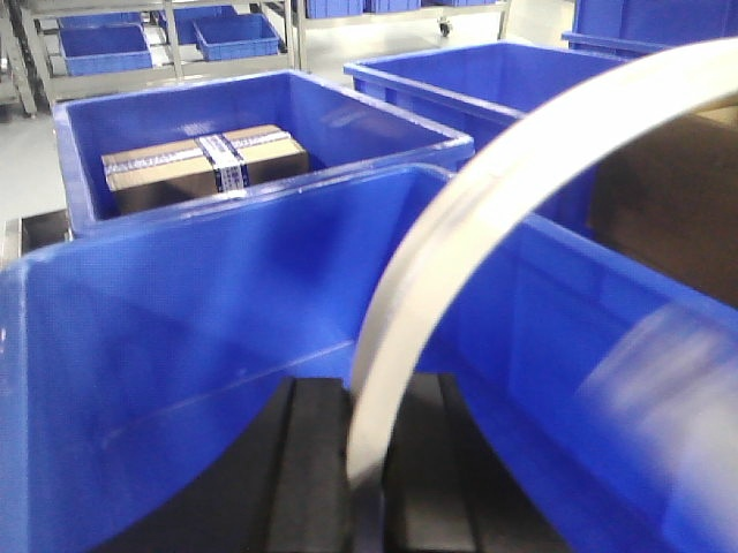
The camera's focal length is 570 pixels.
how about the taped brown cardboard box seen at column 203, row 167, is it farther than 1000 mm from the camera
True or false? False.
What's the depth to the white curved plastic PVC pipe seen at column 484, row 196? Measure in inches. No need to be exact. Somewhere near 4 in.
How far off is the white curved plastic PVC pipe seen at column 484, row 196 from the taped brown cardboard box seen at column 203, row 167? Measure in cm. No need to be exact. The distance is about 69 cm.
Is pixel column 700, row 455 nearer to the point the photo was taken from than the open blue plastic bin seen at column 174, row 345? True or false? True.
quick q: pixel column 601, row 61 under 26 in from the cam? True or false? False.
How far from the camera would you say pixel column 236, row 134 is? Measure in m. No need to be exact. Approximately 0.85 m.
